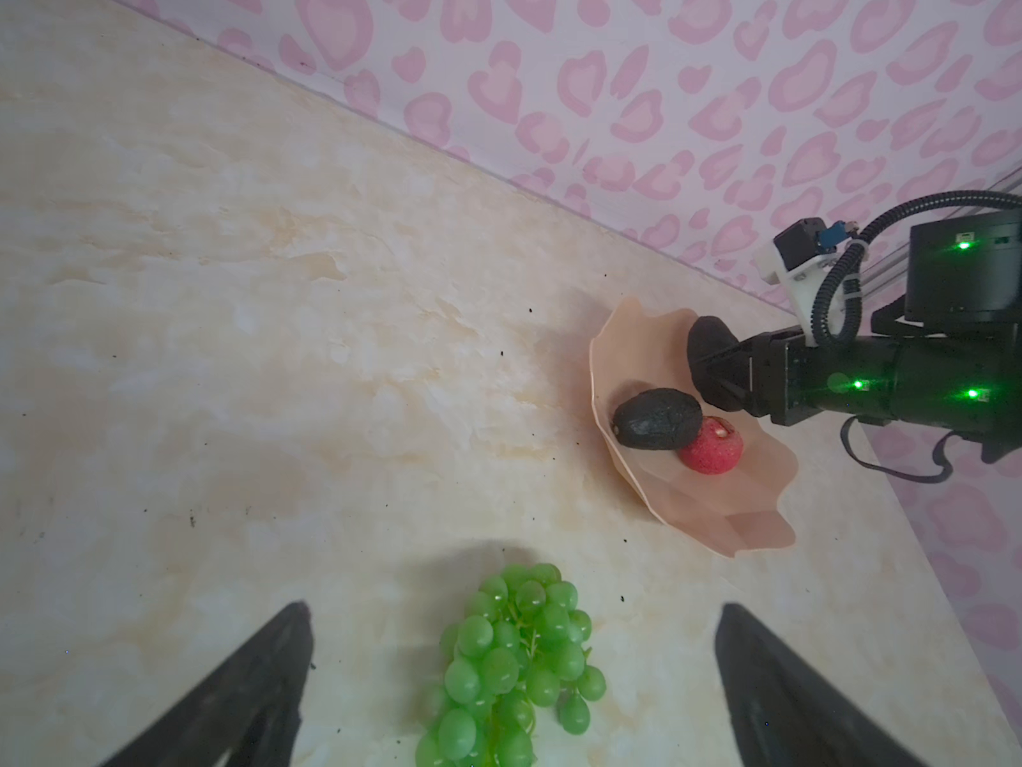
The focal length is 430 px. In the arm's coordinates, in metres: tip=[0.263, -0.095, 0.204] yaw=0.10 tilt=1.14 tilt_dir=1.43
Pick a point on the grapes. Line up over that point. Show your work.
Grapes: pixel (510, 670)
Going straight down, the gripper lands at: (341, 676)
Offset right in the image ≈ 0.067 m
Offset up in the image ≈ 0.000 m
Image right, in the arm's axes = (cos(yaw), sin(yaw)) = (cos(0.10), sin(0.10)) = (0.995, 0.100)
Image up, in the arm's axes = (-sin(yaw), cos(yaw)) = (-0.100, 0.995)
Move = offset right × image right + offset up × image up = 0.067 × (0.995, 0.100) + 0.000 × (-0.100, 0.995) = (0.067, 0.007) m
Goal = tip + move = (0.263, -0.095) + (0.067, 0.007) = (0.330, -0.088) m
Length of the move = √(0.067² + 0.007²) = 0.067 m
Lined up before moving (within 0.02 m)? 0.067 ≥ 0.02, so no
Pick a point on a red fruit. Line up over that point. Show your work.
Red fruit: pixel (711, 445)
Going straight down, the gripper lands at: (341, 676)
Offset right in the image ≈ 0.292 m
Offset up in the image ≈ 0.176 m
Image right, in the arm's axes = (cos(yaw), sin(yaw)) = (cos(0.10), sin(0.10)) = (0.995, 0.100)
Image up, in the arm's axes = (-sin(yaw), cos(yaw)) = (-0.100, 0.995)
Move = offset right × image right + offset up × image up = 0.292 × (0.995, 0.100) + 0.176 × (-0.100, 0.995) = (0.273, 0.204) m
Goal = tip + move = (0.263, -0.095) + (0.273, 0.204) = (0.536, 0.109) m
Length of the move = √(0.273² + 0.204²) = 0.341 m
Lined up before moving (within 0.02 m)? 0.341 ≥ 0.02, so no
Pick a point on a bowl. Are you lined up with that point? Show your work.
Bowl: pixel (748, 525)
Going straight down, the gripper lands at: (341, 676)
Offset right in the image ≈ 0.322 m
Offset up in the image ≈ 0.110 m
Image right, in the arm's axes = (cos(yaw), sin(yaw)) = (cos(0.10), sin(0.10)) = (0.995, 0.100)
Image up, in the arm's axes = (-sin(yaw), cos(yaw)) = (-0.100, 0.995)
Move = offset right × image right + offset up × image up = 0.322 × (0.995, 0.100) + 0.110 × (-0.100, 0.995) = (0.309, 0.142) m
Goal = tip + move = (0.263, -0.095) + (0.309, 0.142) = (0.572, 0.047) m
Length of the move = √(0.309² + 0.142²) = 0.340 m
Lined up (within 0.02 m)? 0.340 ≥ 0.02, so no
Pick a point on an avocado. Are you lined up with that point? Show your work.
Avocado: pixel (657, 419)
Going straight down, the gripper lands at: (341, 676)
Offset right in the image ≈ 0.223 m
Offset up in the image ≈ 0.183 m
Image right, in the arm's axes = (cos(yaw), sin(yaw)) = (cos(0.10), sin(0.10)) = (0.995, 0.100)
Image up, in the arm's axes = (-sin(yaw), cos(yaw)) = (-0.100, 0.995)
Move = offset right × image right + offset up × image up = 0.223 × (0.995, 0.100) + 0.183 × (-0.100, 0.995) = (0.204, 0.204) m
Goal = tip + move = (0.263, -0.095) + (0.204, 0.204) = (0.467, 0.109) m
Length of the move = √(0.204² + 0.204²) = 0.288 m
Lined up (within 0.02 m)? 0.288 ≥ 0.02, so no
